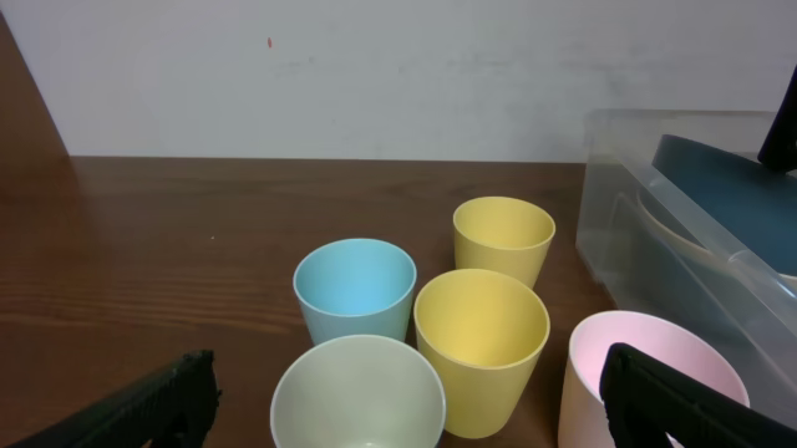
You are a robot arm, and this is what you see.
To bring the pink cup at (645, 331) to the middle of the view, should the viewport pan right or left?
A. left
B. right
B
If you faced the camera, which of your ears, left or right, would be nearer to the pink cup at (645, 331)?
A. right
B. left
B
